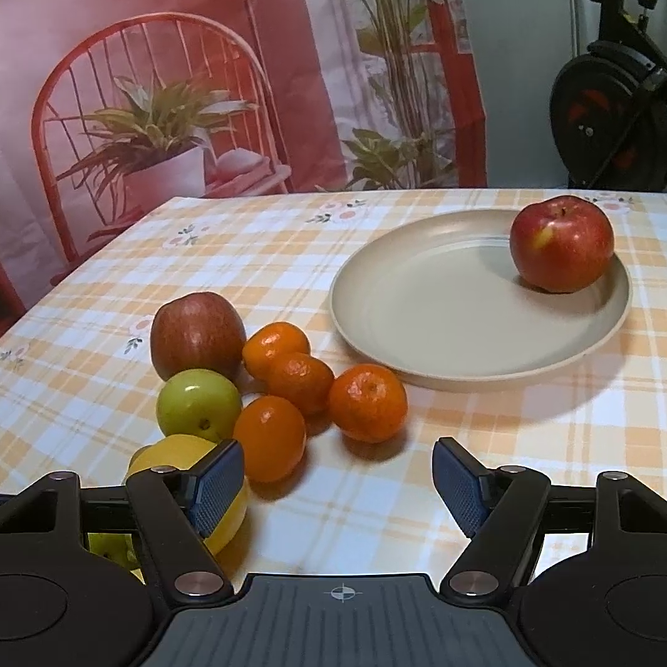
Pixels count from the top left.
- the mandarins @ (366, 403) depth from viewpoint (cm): 22.0
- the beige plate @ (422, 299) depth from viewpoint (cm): 31.8
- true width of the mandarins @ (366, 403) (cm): 4.0
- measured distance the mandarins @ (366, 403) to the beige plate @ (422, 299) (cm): 12.1
